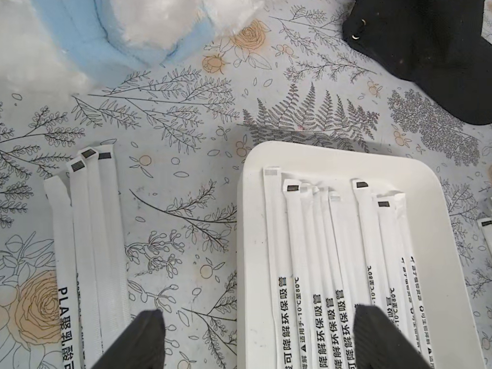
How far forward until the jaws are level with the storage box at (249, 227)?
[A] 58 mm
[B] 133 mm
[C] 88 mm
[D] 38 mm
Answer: [B]
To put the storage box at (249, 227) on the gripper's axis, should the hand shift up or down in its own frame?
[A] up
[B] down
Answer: [B]
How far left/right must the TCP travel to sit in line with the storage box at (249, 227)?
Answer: Left: 3 mm.
